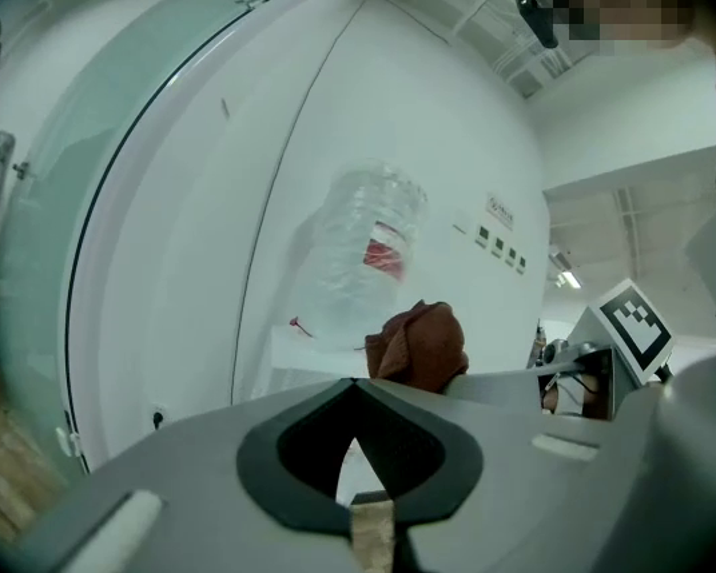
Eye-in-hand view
**Question:** Tell me: the surface at (301, 354) or the surface at (452, 182), which is nearer the camera?
**Answer:** The surface at (301, 354)

**Question:** Report the depth value at the surface at (219, 143). Measure in millimeters.
**Answer:** 486 millimeters

**Question:** What's the depth to the surface at (537, 274) (millimeters)?
**Answer:** 1046 millimeters

